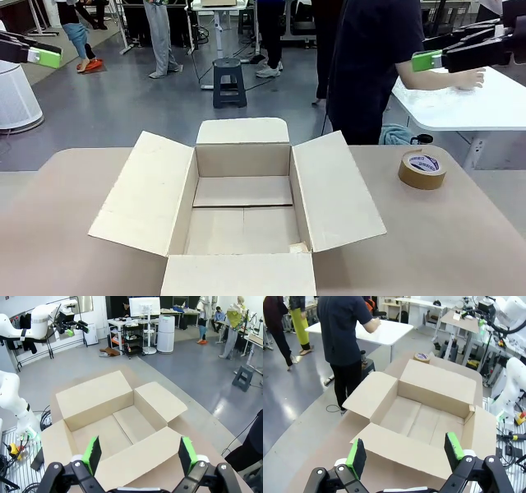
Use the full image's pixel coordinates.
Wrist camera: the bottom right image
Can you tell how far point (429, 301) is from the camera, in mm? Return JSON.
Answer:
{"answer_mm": 3125}
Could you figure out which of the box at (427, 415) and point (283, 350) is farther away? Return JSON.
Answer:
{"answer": "point (283, 350)"}
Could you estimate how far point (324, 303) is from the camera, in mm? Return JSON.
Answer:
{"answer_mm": 774}
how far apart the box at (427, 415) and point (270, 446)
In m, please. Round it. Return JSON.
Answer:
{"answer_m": 1.83}
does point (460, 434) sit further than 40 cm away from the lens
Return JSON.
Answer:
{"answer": true}
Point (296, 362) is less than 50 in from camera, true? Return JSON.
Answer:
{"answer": false}
